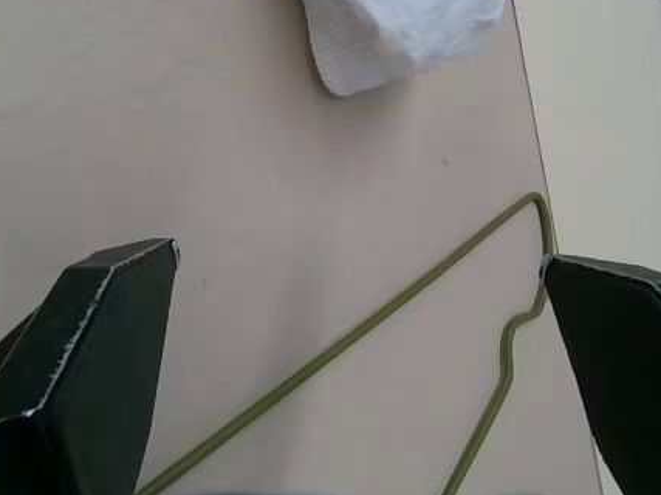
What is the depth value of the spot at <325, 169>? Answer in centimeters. about 18.1 cm
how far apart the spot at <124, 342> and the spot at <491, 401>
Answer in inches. about 6.8 in
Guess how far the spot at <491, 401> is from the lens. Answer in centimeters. about 22.0 cm
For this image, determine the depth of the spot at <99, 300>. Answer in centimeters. about 6.9 cm
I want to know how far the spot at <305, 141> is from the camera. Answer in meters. about 0.177 m
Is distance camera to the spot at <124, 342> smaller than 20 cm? yep
